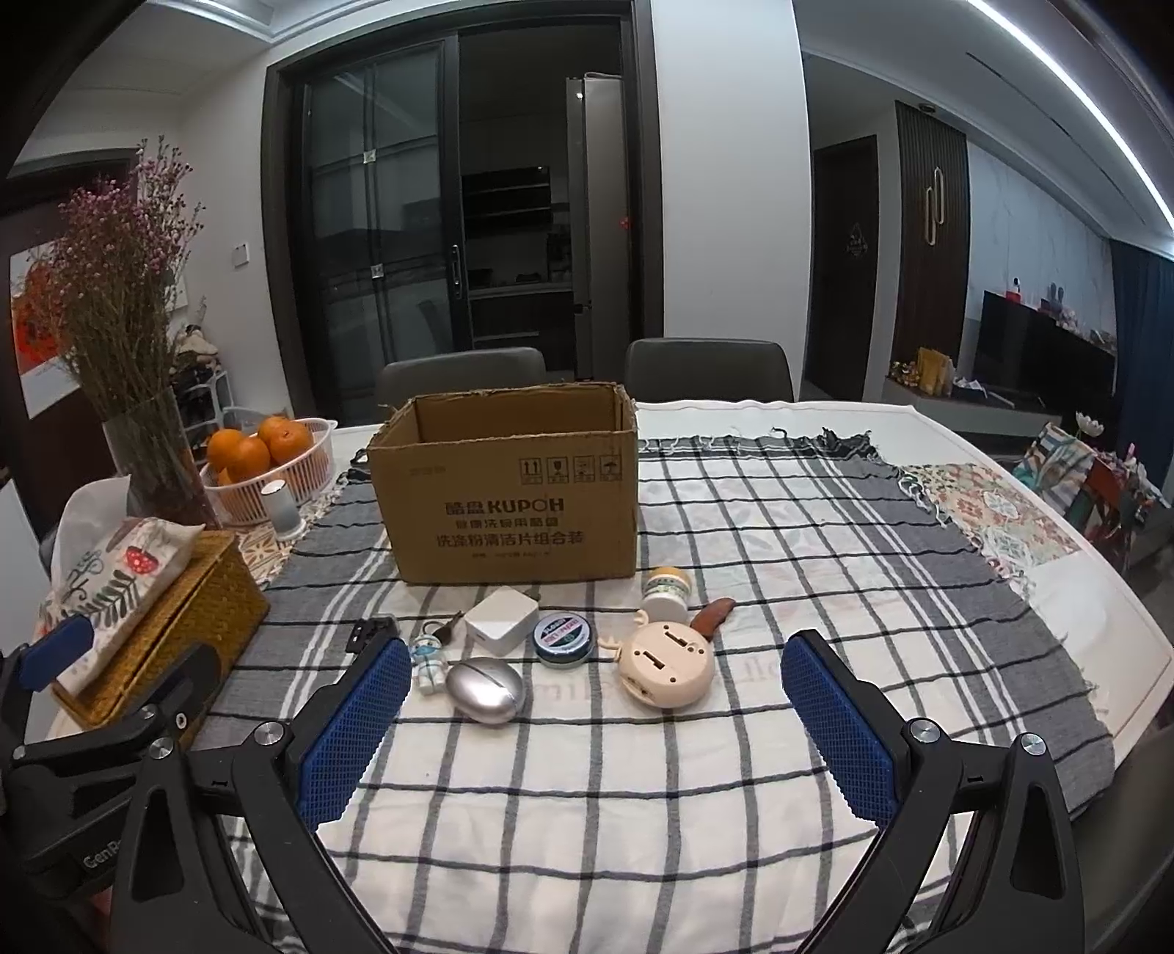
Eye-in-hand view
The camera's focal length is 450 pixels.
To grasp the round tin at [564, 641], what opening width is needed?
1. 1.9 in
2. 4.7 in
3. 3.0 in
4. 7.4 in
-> 1
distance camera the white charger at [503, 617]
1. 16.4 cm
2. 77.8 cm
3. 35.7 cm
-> 3
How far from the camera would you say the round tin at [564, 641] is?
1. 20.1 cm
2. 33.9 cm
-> 2
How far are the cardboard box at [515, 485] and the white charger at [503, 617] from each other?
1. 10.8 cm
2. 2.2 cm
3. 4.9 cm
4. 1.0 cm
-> 1
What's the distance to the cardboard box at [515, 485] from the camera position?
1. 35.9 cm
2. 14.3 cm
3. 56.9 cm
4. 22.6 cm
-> 1
